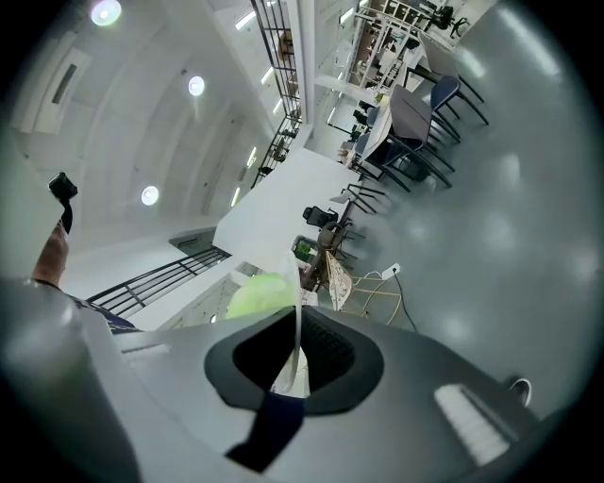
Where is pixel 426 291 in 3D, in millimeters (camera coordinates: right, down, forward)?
(995, 412, 865)

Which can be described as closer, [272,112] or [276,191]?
[276,191]

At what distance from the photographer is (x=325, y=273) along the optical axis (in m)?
2.919

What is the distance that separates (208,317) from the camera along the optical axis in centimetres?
321.4

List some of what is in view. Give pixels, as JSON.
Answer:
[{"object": "vegetable", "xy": [260, 294]}]

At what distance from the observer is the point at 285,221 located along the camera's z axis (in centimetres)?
431.9

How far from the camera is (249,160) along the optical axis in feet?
23.736

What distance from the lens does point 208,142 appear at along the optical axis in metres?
4.744

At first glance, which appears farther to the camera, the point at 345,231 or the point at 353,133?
the point at 353,133

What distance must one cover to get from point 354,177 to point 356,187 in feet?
6.743

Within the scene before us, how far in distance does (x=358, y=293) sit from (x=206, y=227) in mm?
6481

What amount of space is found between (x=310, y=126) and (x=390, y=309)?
6840 mm

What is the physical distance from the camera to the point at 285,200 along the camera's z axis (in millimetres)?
4245

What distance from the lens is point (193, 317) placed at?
2574 mm

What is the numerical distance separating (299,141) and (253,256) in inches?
197.22

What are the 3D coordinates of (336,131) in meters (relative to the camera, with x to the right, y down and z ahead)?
(1.750, -4.987, 5.653)

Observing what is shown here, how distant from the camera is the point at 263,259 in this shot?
15.096 ft

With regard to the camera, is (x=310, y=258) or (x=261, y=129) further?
(x=261, y=129)
